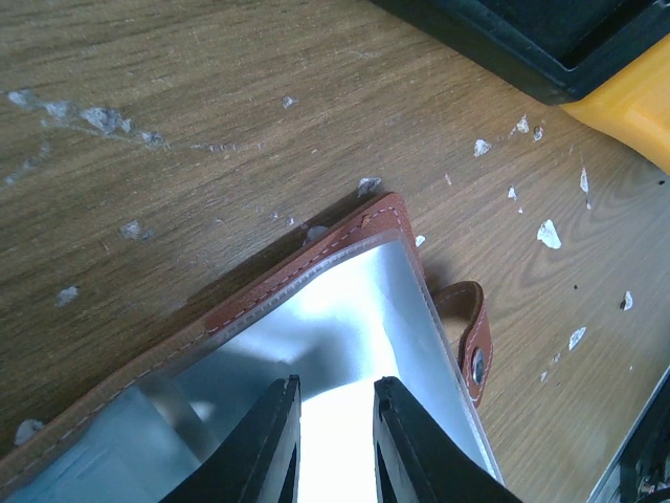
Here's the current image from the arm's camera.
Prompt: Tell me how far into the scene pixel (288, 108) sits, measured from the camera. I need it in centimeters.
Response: roughly 8.9 cm

